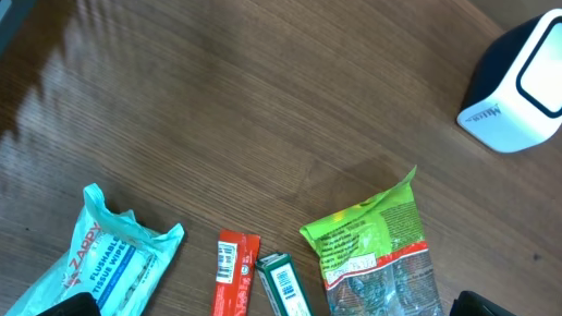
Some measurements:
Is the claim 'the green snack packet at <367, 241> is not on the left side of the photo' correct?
yes
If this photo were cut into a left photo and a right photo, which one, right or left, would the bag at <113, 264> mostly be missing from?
right
